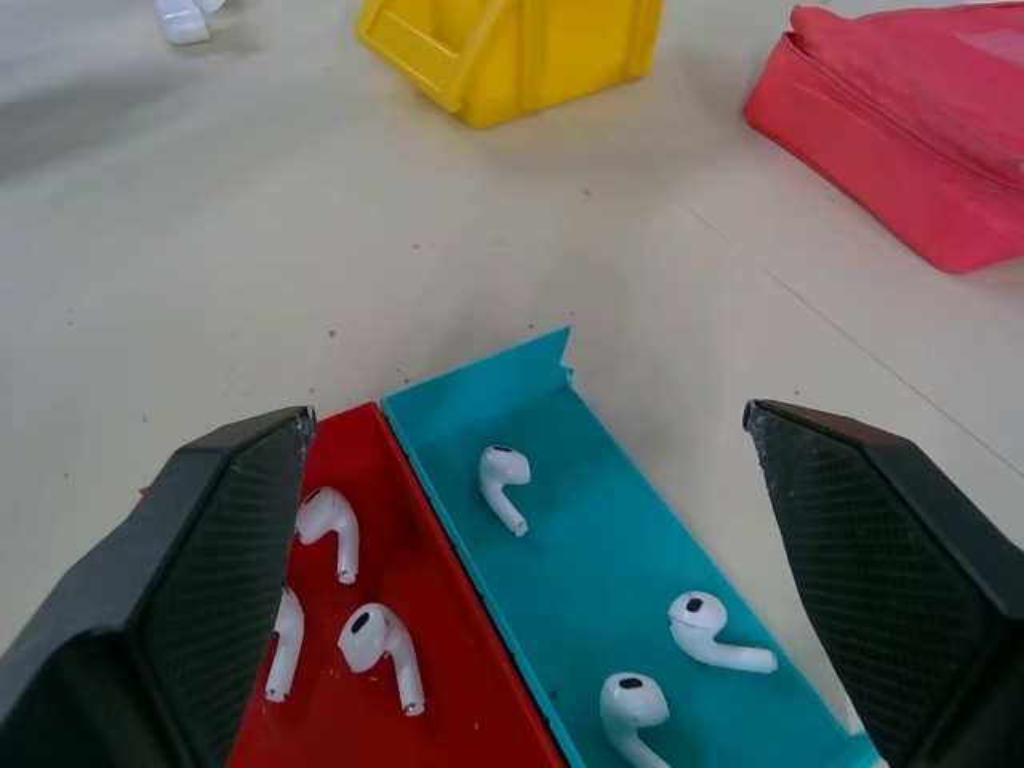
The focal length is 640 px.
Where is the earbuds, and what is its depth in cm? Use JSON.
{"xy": [495, 479], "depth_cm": 20.6}
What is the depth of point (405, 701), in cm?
16.6
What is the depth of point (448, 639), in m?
0.182
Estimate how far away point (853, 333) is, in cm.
28.2
